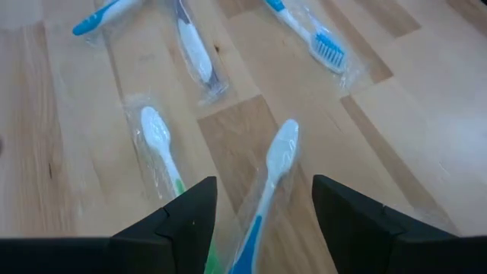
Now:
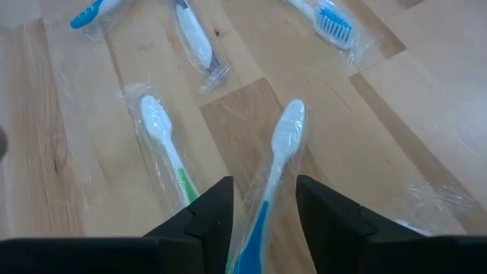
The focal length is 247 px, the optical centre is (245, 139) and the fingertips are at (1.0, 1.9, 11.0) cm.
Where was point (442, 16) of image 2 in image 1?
[426, 47]
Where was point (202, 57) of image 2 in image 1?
[202, 72]
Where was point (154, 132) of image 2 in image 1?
[153, 143]
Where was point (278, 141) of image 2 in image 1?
[273, 158]
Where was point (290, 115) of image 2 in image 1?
[285, 134]
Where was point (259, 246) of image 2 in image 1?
[252, 258]
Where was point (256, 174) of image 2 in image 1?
[250, 189]
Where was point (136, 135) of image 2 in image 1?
[134, 144]
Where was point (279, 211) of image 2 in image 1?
[271, 225]
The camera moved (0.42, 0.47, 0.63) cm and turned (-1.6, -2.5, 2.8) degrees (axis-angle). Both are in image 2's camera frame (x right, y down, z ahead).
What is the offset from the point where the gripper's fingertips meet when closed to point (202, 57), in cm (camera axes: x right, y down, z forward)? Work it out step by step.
In image 1: (202, 72)
Lens distortion: small
Corrected for the turn = (202, 72) rotated by (1.6, 2.5, -2.8) degrees = (209, 67)
Disparity in y = 67 − 57 = 10 px
Pixels from centre = 67 − 139 = -72 px
Depth = (focal length × move down − pixels from centre × move ahead) / disparity = (247 × 0.47 − (-72) × 0.63) / 10 = (116.09 − (-45.36)) / 10 = 161.45 / 10 = 16.1 cm
Right of the camera = (x − centre x) × depth / focal length = (202 − 245) × 16.1 / 247 = -2.8 cm
Down from the camera = (y − centre y) × depth / focal length = (57 − 139) × 16.1 / 247 = -5.3 cm
From the fingertips = (right, down, depth) − fingertips = (-2.8, -5.3, 16.1) − (1.0, 1.9, 11.0) = (-3.8, -7.2, 5.1) cm
Is that point where the fingertips would close? no
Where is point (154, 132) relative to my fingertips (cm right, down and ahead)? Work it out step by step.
In image 1: (153, 143)
Lens distortion: small
Corrected for the turn = (153, 143) rotated by (1.6, 2.5, -2.8) degrees = (165, 140)
Disparity in x = 165 − 154 = 11 px
Pixels from centre = 165 − 245 = -80 px
Depth = (focal length × move right − pixels from centre × move ahead) / disparity = (247 × 0.42 − (-80) × 0.63) / 11 = (103.74 − (-50.4)) / 11 = 154.14 / 11 = 14.0 cm
Right of the camera = (x − centre x) × depth / focal length = (154 − 245) × 14.0 / 247 = -5.2 cm
Down from the camera = (y − centre y) × depth / focal length = (132 − 139) × 14.0 / 247 = -0.4 cm
From the fingertips = (right, down, depth) − fingertips = (-5.2, -0.4, 14.0) − (1.0, 1.9, 11.0) = (-6.2, -2.3, 3.0) cm
Is that point where the fingertips would close? no
